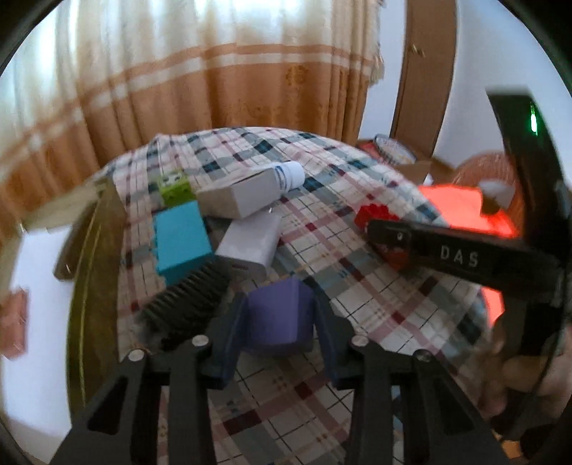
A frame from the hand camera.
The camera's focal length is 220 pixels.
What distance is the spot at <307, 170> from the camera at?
10.0 in.
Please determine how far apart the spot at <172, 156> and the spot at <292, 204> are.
8.2 in.
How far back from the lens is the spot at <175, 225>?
6.1 in.
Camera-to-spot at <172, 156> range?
11.2 in.
